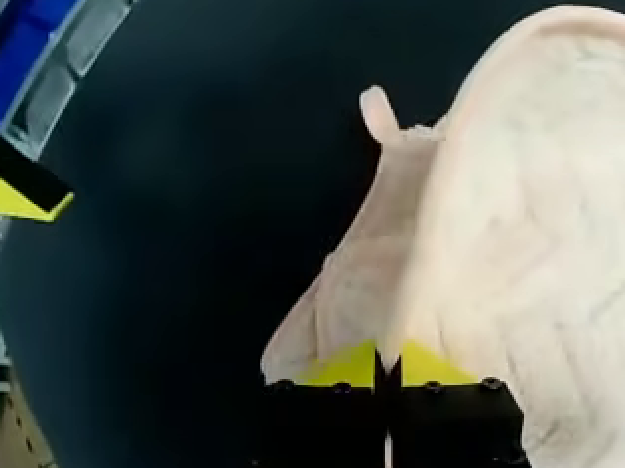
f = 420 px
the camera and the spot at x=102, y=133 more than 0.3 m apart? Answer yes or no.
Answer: yes
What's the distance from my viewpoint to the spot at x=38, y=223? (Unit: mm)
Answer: 416
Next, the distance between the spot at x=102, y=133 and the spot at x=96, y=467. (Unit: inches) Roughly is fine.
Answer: 12
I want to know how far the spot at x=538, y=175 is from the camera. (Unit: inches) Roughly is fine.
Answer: 5
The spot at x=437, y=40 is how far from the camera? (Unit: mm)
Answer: 227
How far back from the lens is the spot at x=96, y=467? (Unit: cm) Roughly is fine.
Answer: 30
